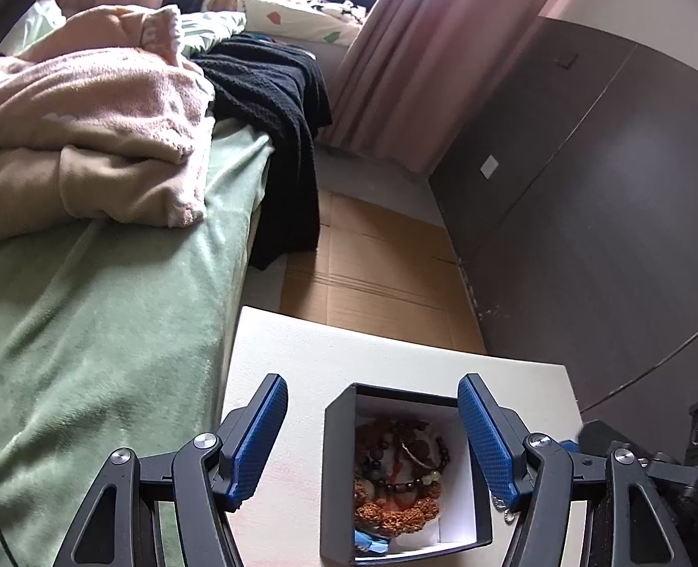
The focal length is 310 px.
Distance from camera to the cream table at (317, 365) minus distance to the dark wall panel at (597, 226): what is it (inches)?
-15.7
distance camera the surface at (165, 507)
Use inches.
5.4
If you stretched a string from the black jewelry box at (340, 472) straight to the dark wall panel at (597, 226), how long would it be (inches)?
34.6
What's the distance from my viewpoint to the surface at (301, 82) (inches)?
29.0
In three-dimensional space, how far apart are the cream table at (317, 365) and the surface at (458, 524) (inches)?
6.7
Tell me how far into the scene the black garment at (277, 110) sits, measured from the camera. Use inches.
19.3
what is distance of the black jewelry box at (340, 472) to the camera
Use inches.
6.3
